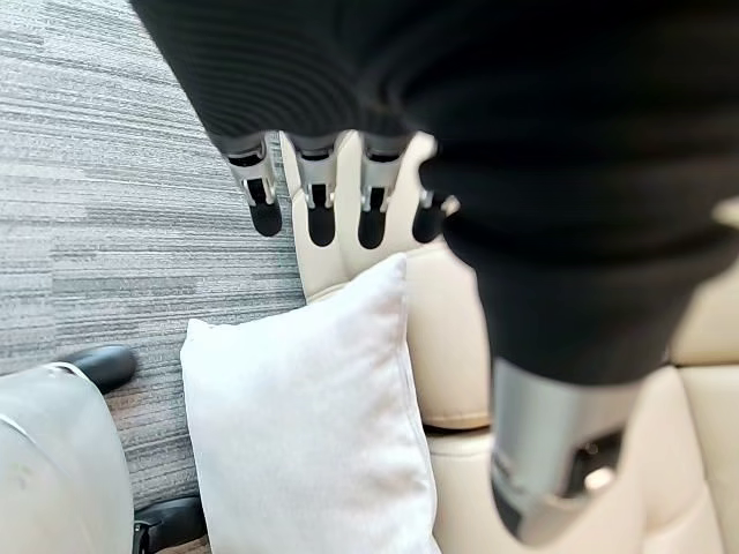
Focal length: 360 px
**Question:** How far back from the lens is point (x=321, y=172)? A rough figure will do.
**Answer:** roughly 6 inches

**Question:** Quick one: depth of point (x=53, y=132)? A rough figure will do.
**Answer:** roughly 22 inches

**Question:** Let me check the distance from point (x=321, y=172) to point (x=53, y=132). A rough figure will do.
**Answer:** roughly 27 inches

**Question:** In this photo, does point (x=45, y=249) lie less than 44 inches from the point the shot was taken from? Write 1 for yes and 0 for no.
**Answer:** 1

